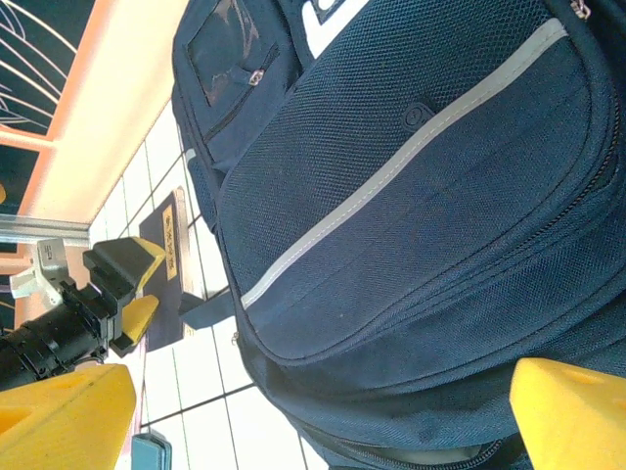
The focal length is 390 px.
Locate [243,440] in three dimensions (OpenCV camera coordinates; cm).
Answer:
(-6.6, 18.9, 36.2)

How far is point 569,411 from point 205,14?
391 millimetres

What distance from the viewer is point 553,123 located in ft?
0.430

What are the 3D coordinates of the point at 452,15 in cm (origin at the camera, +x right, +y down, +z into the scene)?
(5.8, -9.3, 15.9)

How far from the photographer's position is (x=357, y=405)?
199mm

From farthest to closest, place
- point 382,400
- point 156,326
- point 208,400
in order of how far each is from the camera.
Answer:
point 156,326 → point 208,400 → point 382,400

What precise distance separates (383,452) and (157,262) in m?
0.291

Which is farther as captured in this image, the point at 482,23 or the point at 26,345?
the point at 26,345

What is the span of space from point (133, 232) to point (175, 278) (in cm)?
18.3

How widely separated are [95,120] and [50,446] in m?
0.626

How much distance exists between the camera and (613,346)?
0.445 feet

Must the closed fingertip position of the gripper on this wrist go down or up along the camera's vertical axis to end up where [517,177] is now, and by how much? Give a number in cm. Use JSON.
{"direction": "up", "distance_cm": 5.6}

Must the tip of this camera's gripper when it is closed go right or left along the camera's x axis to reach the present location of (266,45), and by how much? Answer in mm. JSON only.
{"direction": "left", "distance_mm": 37}

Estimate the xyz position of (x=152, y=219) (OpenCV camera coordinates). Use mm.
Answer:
(-222, -27, 534)

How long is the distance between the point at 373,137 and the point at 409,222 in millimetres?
52

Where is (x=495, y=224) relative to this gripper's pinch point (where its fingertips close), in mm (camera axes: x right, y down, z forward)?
(65, -40, 48)

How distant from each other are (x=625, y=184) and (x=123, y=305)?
1.219 feet

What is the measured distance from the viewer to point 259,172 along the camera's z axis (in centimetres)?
25.7

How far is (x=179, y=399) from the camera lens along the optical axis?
45.5 centimetres

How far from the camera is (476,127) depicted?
0.482 ft

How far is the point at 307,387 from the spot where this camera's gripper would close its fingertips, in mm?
155

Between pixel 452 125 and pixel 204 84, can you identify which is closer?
pixel 452 125

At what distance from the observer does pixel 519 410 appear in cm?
8.9

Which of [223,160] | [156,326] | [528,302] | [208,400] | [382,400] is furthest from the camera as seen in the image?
[156,326]

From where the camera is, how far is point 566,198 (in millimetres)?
128

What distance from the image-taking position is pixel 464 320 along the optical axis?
0.160 metres

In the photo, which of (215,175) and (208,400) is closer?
(215,175)
